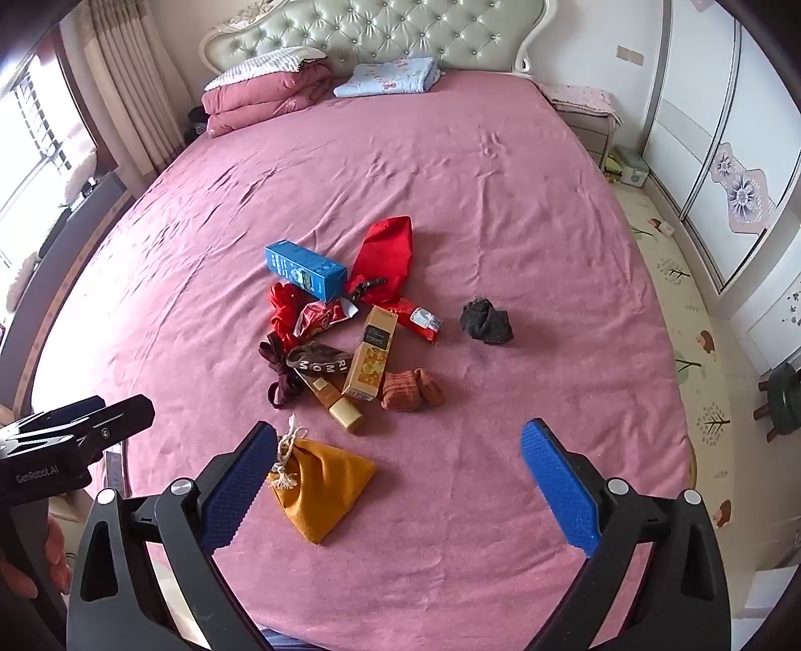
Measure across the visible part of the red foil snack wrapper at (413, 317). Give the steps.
Actual span ≈ 8.5 cm
Edge pixels: (388, 303), (438, 331)
Span in the image = √((438 - 388)² + (331 - 303)²) = 57 px
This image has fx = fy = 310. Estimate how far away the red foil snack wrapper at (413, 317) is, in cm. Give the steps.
Distance from the camera = focal length × actual span / span in the image = 310 × 8.5 / 57 = 46.2 cm
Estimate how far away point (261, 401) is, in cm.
41.5
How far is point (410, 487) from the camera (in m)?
0.33
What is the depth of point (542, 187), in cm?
59.2
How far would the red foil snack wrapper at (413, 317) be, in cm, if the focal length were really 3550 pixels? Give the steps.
Distance from the camera = focal length × actual span / span in the image = 3550 × 8.5 / 57 = 529.4 cm
